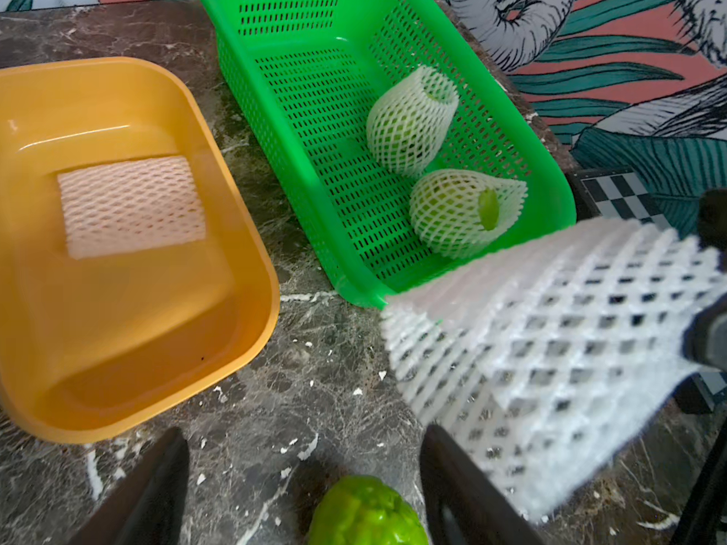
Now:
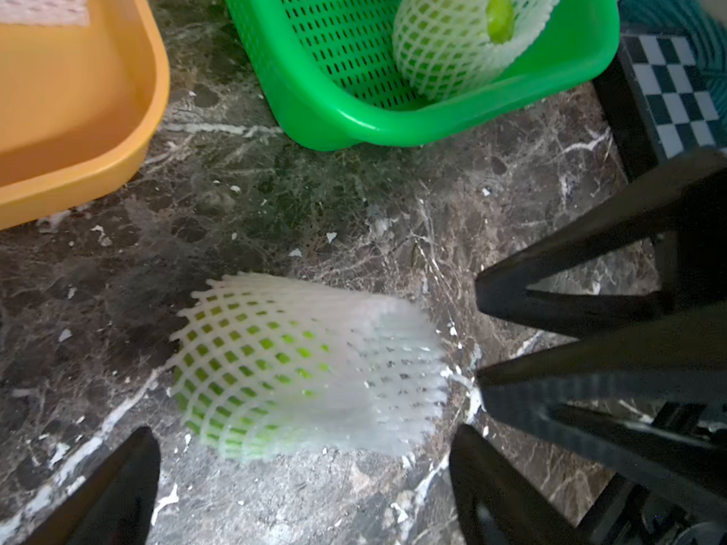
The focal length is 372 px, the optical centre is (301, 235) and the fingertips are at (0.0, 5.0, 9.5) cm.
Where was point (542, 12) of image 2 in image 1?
[517, 204]
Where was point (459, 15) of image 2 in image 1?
[460, 210]
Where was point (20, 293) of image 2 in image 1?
[170, 447]
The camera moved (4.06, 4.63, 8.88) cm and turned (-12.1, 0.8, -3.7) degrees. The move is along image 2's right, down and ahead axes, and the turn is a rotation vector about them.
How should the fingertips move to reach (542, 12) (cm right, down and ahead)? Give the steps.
In image 1: (517, 204)
Lens distortion: small, but non-square pixels can throw off triangulation
Estimated depth ≈ 22.3 cm
Right of the camera ≈ 14.5 cm
Down from the camera ≈ -12.5 cm
Offset = (right, down, depth) − fingertips = (14.5, -12.5, 22.3) − (0.0, 5.0, 9.5) = (14.5, -17.5, 12.8) cm
If I closed now, would that point be between the fingertips? no
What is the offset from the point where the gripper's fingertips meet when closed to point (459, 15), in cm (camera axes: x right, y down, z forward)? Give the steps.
In image 1: (460, 210)
Lens distortion: small, but non-square pixels can throw off triangulation
Estimated depth ≈ 22.5 cm
Right of the camera ≈ 9.6 cm
Down from the camera ≈ -12.5 cm
Offset = (right, down, depth) − fingertips = (9.6, -12.5, 22.5) − (0.0, 5.0, 9.5) = (9.6, -17.5, 13.0) cm
If I closed now, would that point be between the fingertips? no
